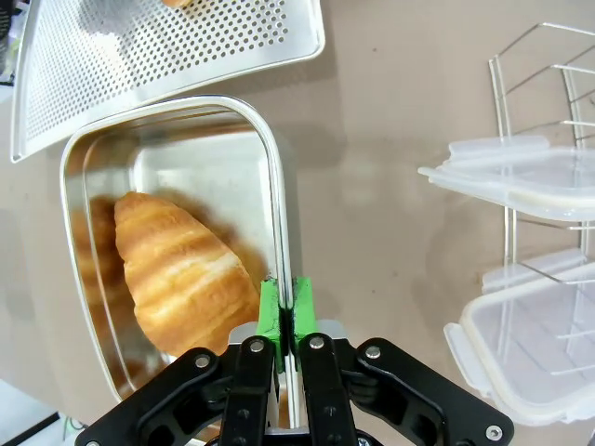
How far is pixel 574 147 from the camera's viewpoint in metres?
0.244

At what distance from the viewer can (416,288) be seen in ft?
0.988

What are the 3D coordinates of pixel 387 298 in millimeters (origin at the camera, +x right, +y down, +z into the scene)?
(84, 65, 308)

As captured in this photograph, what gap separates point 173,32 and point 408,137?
0.231 meters

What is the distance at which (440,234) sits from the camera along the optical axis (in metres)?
0.290

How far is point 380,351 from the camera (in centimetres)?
10.0

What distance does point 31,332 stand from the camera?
45.1 centimetres

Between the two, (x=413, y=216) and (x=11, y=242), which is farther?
(x=11, y=242)

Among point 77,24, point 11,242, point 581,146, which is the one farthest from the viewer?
point 11,242

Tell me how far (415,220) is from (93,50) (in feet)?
1.194

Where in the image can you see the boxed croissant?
(187, 273)

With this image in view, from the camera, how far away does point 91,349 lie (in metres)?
0.410

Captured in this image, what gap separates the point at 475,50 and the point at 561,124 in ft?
0.365

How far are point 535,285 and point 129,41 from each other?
436 millimetres

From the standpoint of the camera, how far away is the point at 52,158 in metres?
0.384

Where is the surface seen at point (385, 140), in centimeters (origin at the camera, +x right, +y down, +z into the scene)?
(7.8, -8.0, 29.0)

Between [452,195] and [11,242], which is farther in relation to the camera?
[11,242]

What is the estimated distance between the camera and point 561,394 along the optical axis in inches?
5.71
